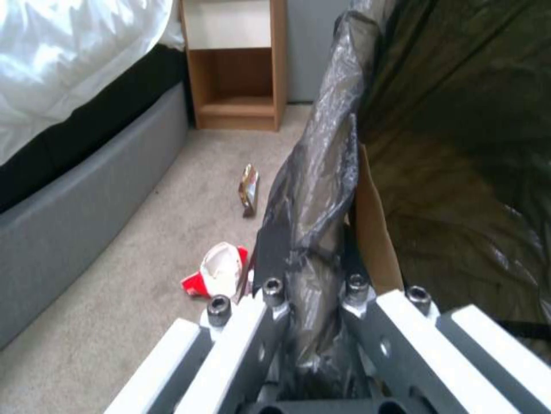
What's the depth to the surface at (82,375) in millimeters? Digits only.
529
What's the depth to the surface at (310,52) in millimeters? Digits only.
1439
What's the depth to the surface at (212,77) in millimeters? Digits only.
1464
What's the depth to the surface at (92,315) in millimeters? Digits only.
622
What's the depth to the surface at (85,282) in millimeters? Digits only.
689
